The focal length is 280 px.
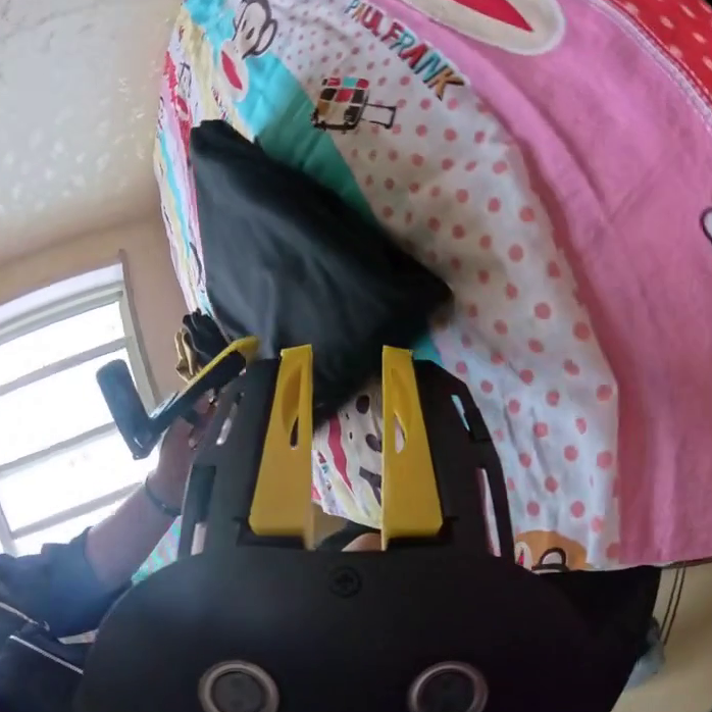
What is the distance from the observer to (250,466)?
0.070m

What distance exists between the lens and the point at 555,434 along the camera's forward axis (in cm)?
14.6

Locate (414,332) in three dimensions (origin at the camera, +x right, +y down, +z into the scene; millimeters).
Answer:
(45, -18, 214)

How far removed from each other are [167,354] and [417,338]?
5.530 feet

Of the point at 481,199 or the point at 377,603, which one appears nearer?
the point at 377,603

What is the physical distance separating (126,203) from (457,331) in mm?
2182

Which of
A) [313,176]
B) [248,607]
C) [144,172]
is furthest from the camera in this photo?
[144,172]

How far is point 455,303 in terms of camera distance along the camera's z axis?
189mm

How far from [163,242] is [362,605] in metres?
2.171

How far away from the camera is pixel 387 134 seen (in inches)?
7.19

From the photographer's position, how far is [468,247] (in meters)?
0.168

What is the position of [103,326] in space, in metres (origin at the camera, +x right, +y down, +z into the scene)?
(-1.747, -0.213, 1.491)

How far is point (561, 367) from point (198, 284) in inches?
38.59

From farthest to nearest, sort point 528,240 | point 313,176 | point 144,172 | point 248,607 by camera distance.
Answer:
1. point 144,172
2. point 313,176
3. point 528,240
4. point 248,607

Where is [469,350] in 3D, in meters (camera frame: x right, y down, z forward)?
(0.079, -0.004, 0.189)

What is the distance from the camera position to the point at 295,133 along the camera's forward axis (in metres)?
0.254

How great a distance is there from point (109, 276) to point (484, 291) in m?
2.240

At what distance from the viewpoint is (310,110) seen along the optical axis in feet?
0.762

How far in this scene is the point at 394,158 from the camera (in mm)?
186

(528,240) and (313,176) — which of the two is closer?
(528,240)

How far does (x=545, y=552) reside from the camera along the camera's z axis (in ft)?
0.475

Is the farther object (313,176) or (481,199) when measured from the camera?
(313,176)

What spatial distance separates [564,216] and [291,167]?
26.8 centimetres
